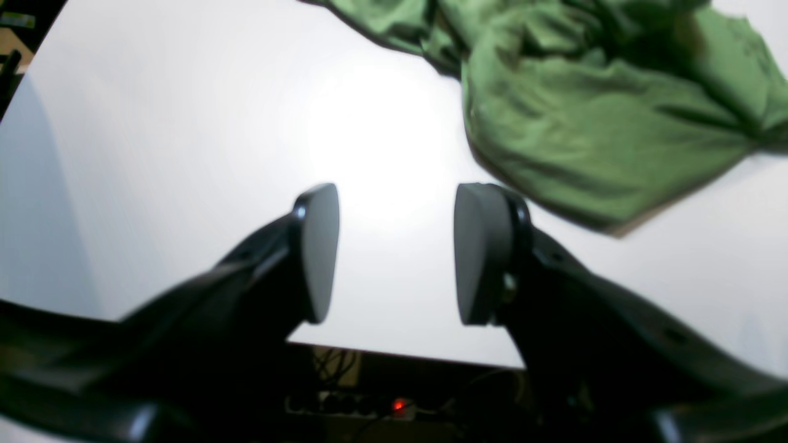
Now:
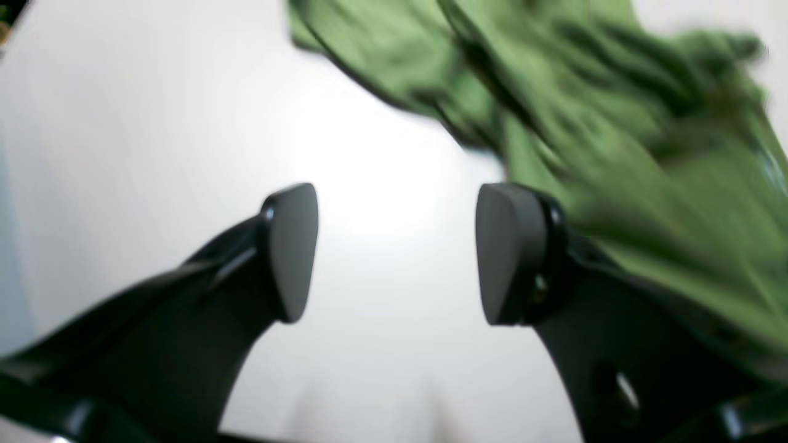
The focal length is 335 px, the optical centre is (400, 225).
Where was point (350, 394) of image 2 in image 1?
[374, 308]
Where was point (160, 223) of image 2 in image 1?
[191, 179]
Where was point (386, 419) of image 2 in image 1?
[409, 327]
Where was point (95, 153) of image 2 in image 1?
[130, 127]
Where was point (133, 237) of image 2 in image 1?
[168, 193]
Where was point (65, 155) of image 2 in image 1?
[104, 132]
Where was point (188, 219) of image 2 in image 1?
[215, 174]
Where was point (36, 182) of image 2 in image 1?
[80, 156]
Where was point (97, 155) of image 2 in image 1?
[132, 128]
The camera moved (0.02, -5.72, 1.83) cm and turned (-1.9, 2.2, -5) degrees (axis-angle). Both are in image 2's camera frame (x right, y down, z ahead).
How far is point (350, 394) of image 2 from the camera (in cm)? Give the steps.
Same point in image 1: (374, 308)
Lens distortion: small
Without the rotation = (374, 308) rotated by (1.9, -2.2, 5) degrees = (355, 294)
Parallax in y = 294 - 394 = -100 px
Pixels from centre = 294 - 225 = 69 px
Depth = (focal length · move down - pixels from centre · move ahead) / parallax = (335 · (-5.72) - 69 · 1.83) / (-100) = (-1916.2 - 126.27) / (-100) = -2042.47 / (-100) = 20.4 cm
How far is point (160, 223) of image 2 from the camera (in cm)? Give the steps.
Same point in image 1: (191, 179)
Lens distortion: small
Without the rotation = (191, 179) rotated by (1.9, -2.2, 5) degrees = (177, 147)
Parallax in y = 147 - 223 = -76 px
Pixels from centre = 147 - 225 = -78 px
Depth = (focal length · move down - pixels from centre · move ahead) / parallax = (335 · (-5.72) - (-78) · 1.83) / (-76) = (-1916.2 - (-142.74)) / (-76) = -1773.46 / (-76) = 23.3 cm
